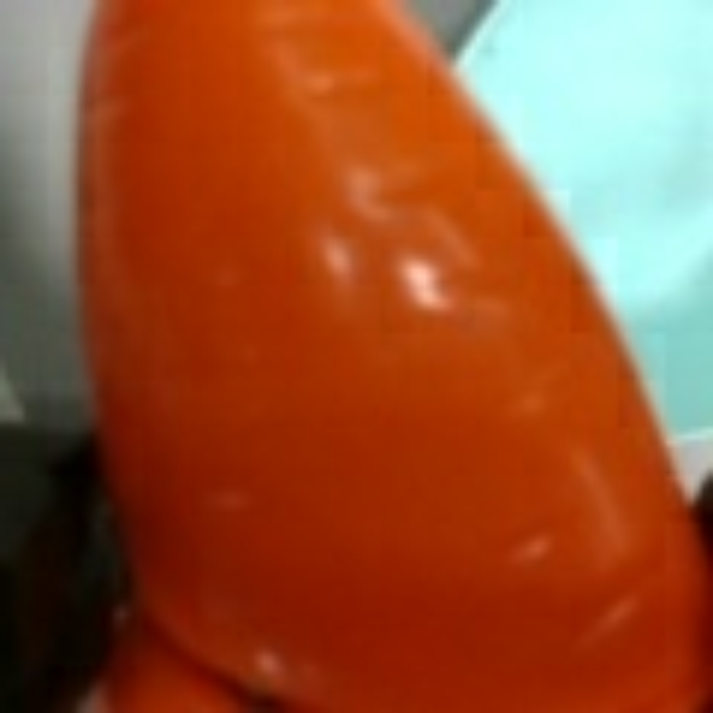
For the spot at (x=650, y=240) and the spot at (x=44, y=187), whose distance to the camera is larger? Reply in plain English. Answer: That's the spot at (x=650, y=240).
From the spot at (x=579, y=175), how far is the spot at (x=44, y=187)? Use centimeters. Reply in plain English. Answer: About 13.9 cm apart.
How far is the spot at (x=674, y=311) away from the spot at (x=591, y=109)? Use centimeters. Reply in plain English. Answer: Approximately 6.7 cm.
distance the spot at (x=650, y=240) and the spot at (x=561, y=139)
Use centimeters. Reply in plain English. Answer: Around 4.3 cm, point to point.
